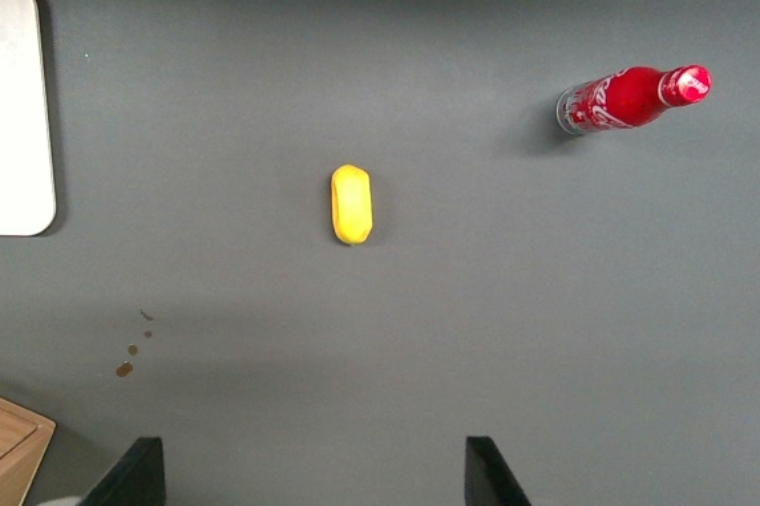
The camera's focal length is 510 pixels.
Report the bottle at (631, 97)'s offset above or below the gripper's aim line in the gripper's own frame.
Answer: up: 162 mm
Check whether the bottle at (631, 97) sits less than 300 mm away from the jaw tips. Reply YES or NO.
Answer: NO
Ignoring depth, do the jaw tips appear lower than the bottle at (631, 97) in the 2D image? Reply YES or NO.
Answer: YES
